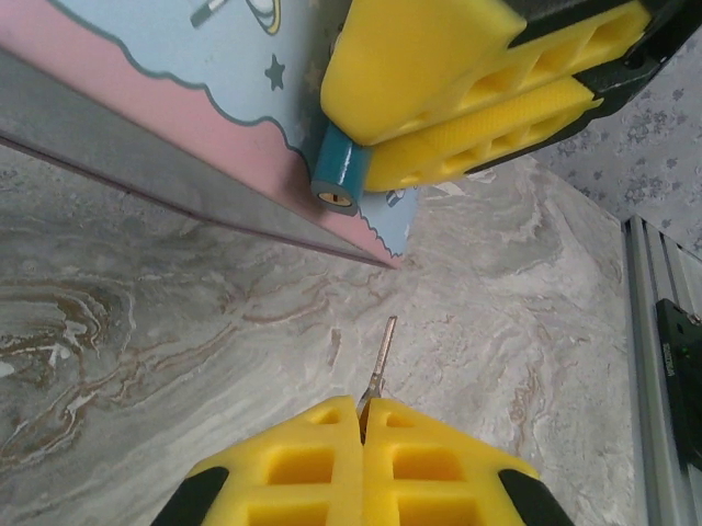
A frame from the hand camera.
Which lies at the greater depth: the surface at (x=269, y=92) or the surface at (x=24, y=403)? surface at (x=24, y=403)
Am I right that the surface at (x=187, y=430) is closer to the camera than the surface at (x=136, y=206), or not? Yep.
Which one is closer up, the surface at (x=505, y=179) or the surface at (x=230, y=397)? surface at (x=230, y=397)
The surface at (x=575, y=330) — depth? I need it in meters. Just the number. 0.350
